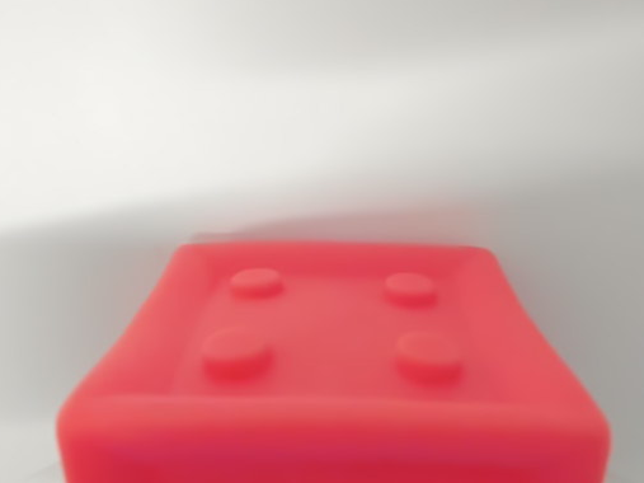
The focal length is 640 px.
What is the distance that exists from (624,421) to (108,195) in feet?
0.337

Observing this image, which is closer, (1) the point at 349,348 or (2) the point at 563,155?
(1) the point at 349,348

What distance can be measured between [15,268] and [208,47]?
5.2 cm

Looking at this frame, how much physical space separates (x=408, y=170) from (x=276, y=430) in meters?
0.054

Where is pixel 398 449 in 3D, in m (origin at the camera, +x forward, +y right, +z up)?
(0.069, 0.008, -0.022)

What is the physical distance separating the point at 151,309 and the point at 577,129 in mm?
73

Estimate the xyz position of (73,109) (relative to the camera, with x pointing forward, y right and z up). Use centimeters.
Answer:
(10.7, -4.0, 2.1)

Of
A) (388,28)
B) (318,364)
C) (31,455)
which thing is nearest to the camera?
(318,364)

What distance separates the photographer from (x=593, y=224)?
0.110 m

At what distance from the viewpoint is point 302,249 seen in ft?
0.341

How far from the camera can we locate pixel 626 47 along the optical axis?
0.101 meters

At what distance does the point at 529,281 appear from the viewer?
0.371 feet

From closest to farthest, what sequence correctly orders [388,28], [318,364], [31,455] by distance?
[318,364] < [388,28] < [31,455]

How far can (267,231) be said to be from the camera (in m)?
0.112

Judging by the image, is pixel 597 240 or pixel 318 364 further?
pixel 597 240

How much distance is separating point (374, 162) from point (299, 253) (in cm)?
2.0

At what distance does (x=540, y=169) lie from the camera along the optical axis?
10.7cm

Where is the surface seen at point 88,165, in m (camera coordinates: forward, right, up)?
(0.110, -0.039, 0.013)

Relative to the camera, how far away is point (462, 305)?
93 mm

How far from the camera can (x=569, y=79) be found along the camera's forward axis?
0.103 metres

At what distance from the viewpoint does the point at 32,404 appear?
123 millimetres

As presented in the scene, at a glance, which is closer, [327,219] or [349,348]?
[349,348]

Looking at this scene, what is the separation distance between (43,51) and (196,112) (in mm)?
25
